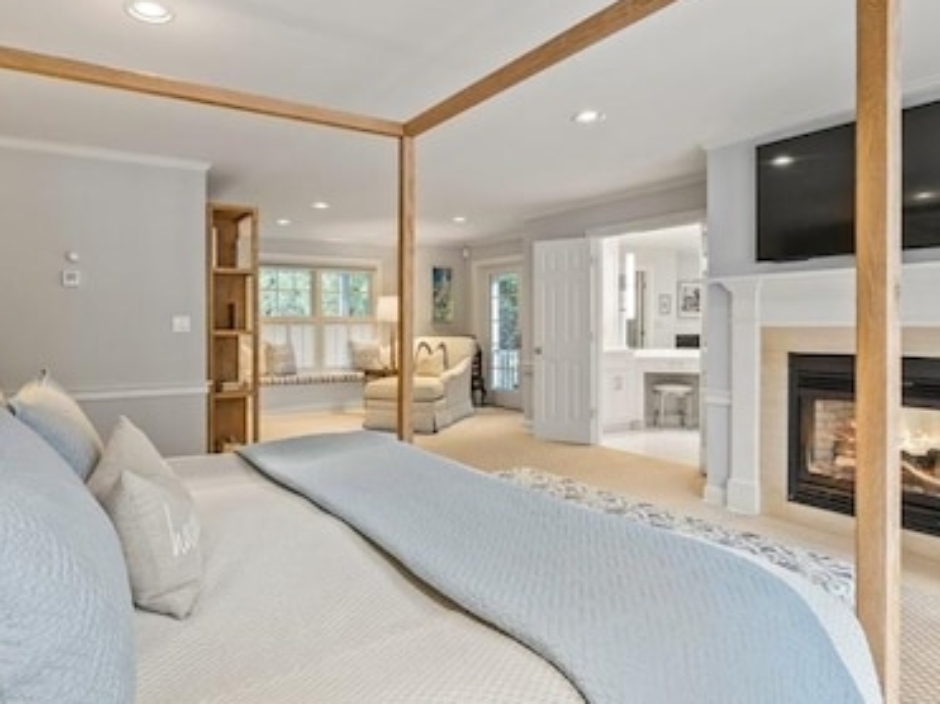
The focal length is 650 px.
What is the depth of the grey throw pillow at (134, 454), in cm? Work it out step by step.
Endpoints: (121, 415), (179, 490)
True span ~ 21.0 cm
Span in the image = sqrt((179 - 121)**2 + (490 - 415)**2) = 95 px
Depth = focal length * true span / span in the image = 650 * 21.0 / 95 = 143.7 cm
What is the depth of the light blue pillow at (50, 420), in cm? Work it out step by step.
Endpoints: (21, 386), (98, 460)
True span ~ 24.2 cm
Span in the image = sqrt((98 - 21)**2 + (460 - 386)**2) = 107 px
Depth = focal length * true span / span in the image = 650 * 24.2 / 107 = 147.0 cm
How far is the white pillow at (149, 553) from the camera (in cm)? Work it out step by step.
Endpoints: (130, 470), (175, 619)
True span ~ 28.3 cm
Span in the image = sqrt((175 - 130)**2 + (619 - 470)**2) = 156 px
Depth = focal length * true span / span in the image = 650 * 28.3 / 156 = 117.9 cm
